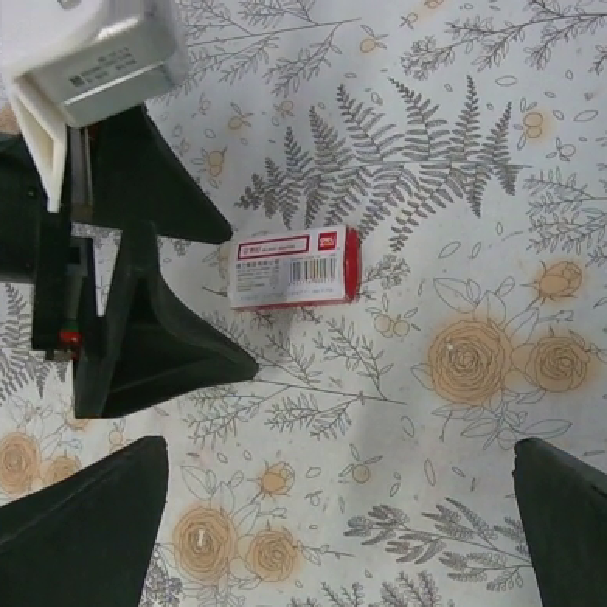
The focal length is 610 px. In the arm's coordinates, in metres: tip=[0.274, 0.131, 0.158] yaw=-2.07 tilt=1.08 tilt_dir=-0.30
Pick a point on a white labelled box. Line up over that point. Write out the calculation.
White labelled box: pixel (93, 53)
Going straight down, the gripper lands at: (455, 465)
Error right in the picture ≈ -0.062 m
Error up in the picture ≈ 0.110 m
Picture right, in the arm's axes = (cos(yaw), sin(yaw)) = (cos(-2.07), sin(-2.07)) = (-0.479, -0.878)
Picture up, in the arm's axes = (-sin(yaw), cos(yaw)) = (0.878, -0.479)
Move = error right × picture right + error up × picture up = -0.062 × (-0.479, -0.878) + 0.110 × (0.878, -0.479) = (0.126, 0.002) m
Goal = tip + move = (0.274, 0.131) + (0.126, 0.002) = (0.400, 0.133) m
Distance to move = √(0.126² + 0.002²) = 0.126 m
Lined up already (within 0.02 m)? 0.126 ≥ 0.02, so no
